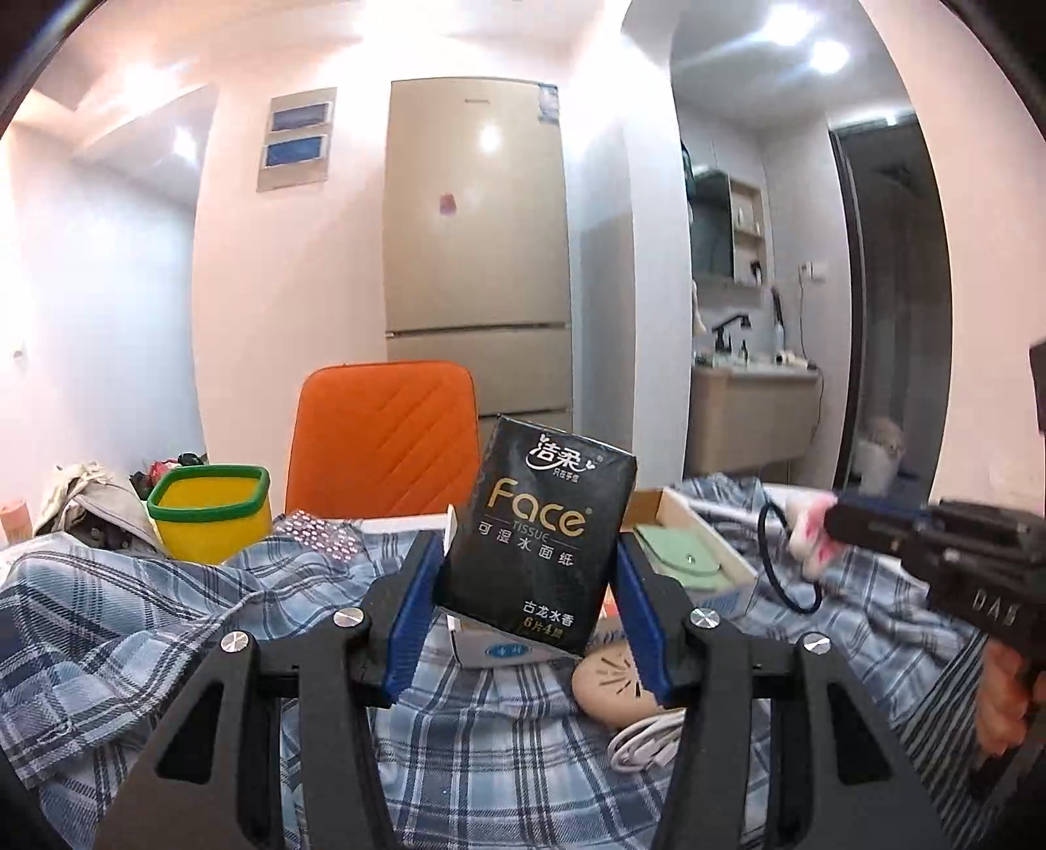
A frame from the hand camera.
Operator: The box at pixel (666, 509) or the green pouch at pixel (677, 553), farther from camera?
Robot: box
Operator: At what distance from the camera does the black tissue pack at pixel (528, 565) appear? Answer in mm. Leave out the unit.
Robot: 108
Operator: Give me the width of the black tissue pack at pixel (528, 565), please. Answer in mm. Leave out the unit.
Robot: 44
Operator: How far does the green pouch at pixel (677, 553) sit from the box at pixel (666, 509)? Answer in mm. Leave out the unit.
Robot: 114
